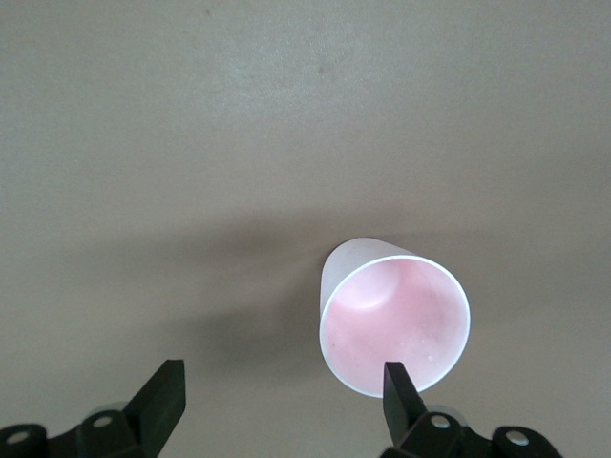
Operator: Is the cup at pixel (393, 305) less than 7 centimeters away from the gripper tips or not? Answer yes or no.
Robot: No.
